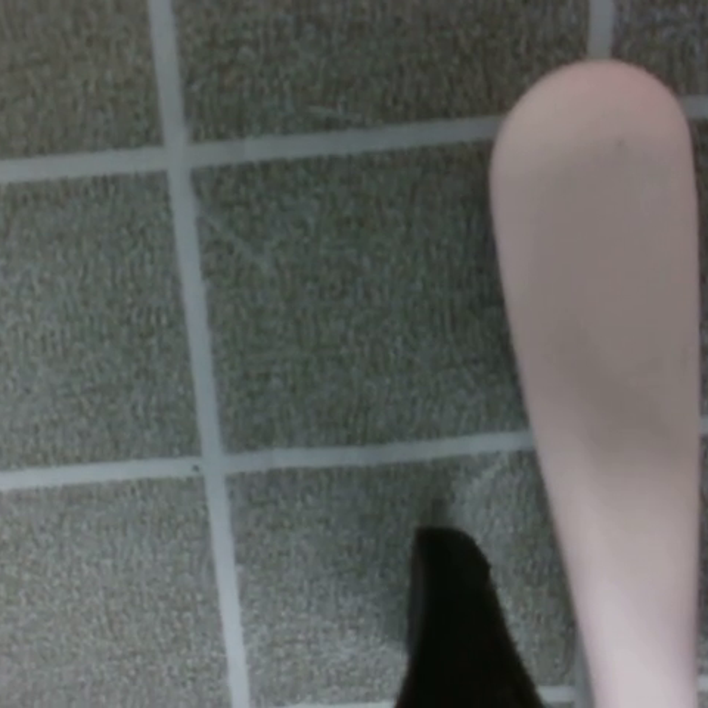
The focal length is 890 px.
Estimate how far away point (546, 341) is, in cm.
10.5
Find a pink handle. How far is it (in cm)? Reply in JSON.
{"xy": [602, 369], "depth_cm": 10.5}
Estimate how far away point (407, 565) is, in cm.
12.4
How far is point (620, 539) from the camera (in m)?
0.111
